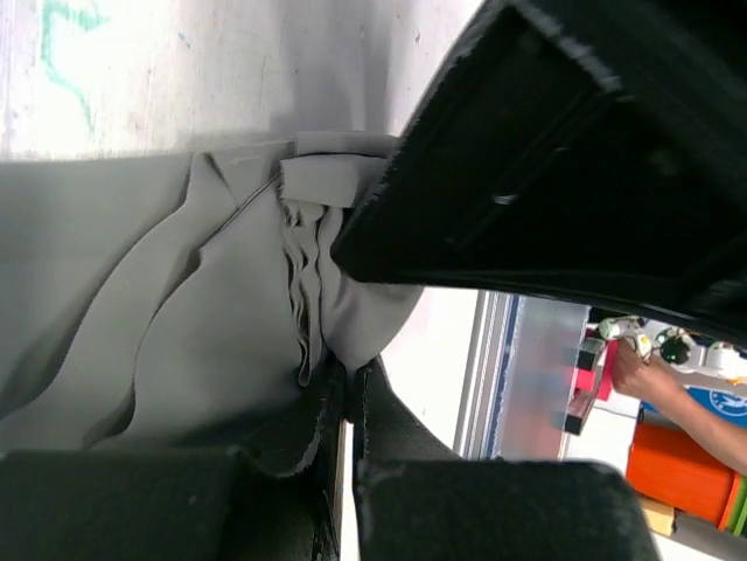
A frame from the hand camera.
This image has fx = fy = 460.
As far as I can tell, the grey underwear at (x=176, y=329) is 9.3 cm from the camera.
The left/right gap between the gripper fingers and the grey underwear at (x=176, y=329) measures 3.4 cm to the left.
